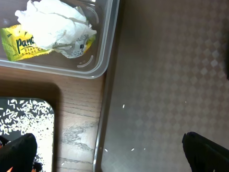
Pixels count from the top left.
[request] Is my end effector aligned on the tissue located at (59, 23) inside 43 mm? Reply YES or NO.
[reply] NO
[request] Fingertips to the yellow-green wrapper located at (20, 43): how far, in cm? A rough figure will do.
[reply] My estimate: 22 cm.
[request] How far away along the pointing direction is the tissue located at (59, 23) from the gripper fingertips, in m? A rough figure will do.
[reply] Around 0.16 m to go.
